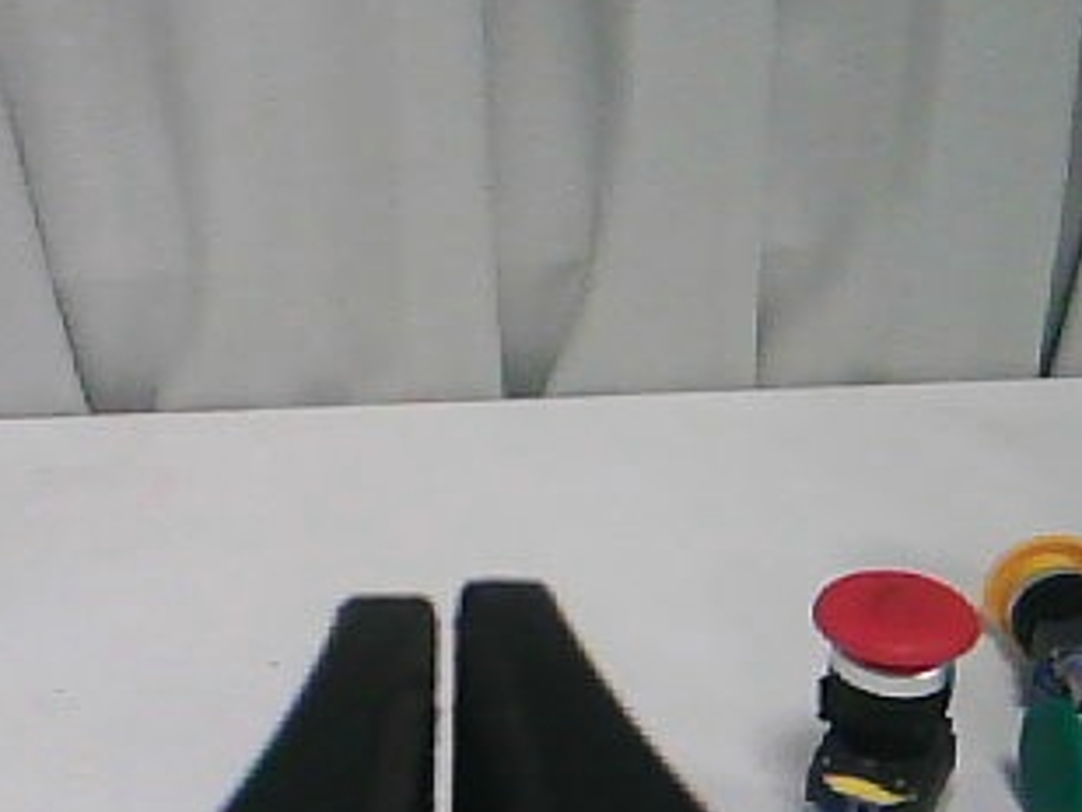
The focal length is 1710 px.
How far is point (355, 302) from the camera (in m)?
0.676
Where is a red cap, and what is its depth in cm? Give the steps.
Location: (898, 621)
Edges: (814, 623), (978, 623)
Size in the image = 978 - 814 = 164 px
True size ≈ 4.1 cm
Depth = focal length * true size / size in the image = 1710 * 4.1 / 164 = 42.7 cm
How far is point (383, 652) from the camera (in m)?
0.114
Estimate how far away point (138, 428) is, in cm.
70.6
